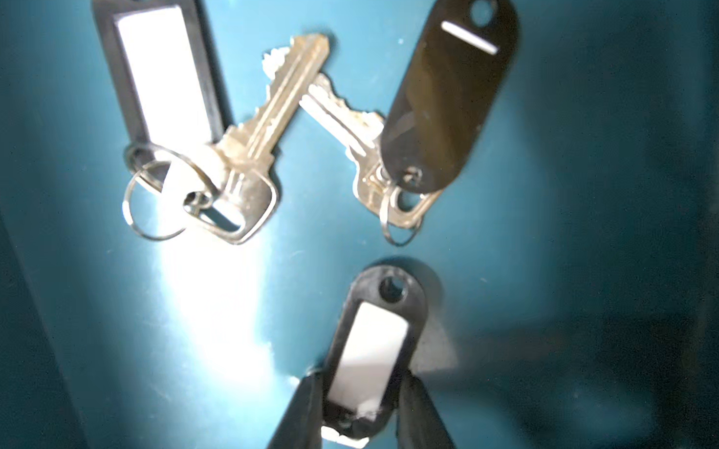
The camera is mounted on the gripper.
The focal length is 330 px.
(1) Depth estimate for the point at column 266, row 361, please. (in inches) Number only.
Solution: 3.9
(2) Find the distance between the point at column 135, row 384 and the camera. (in inches) Number only.
Solution: 3.9
(3) closest to cam between the point at column 610, row 166 and the point at column 118, row 17?
Solution: point at column 118, row 17
